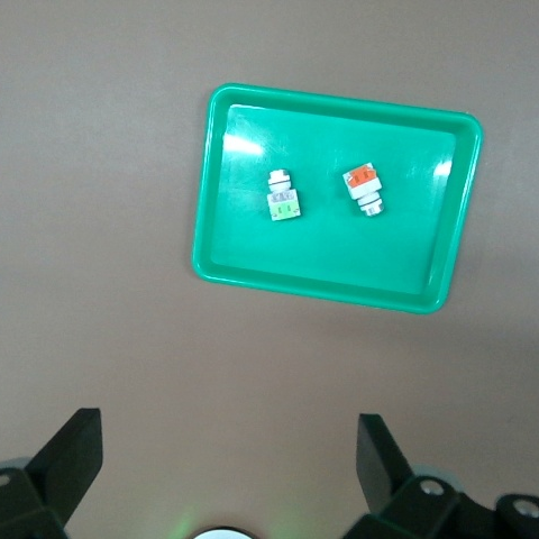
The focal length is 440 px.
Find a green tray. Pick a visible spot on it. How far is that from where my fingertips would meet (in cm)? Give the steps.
Where the fingertips would meet: at (230, 438), depth ~ 16.4 cm
Green tray: at (392, 258), depth ~ 58.3 cm
Forward = object depth - fingertip depth = 58.3 - 16.4 = 41.9 cm
Right of the fingertips ~ 19.2 cm
Down from the fingertips ~ -8.3 cm
Distance = sqrt(forward**2 + right**2 + down**2) = sqrt(41.9**2 + 19.2**2 + (-8.3)**2) = 46.8 cm
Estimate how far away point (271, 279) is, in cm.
59.0
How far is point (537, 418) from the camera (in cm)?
61.1
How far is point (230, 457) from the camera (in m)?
0.662
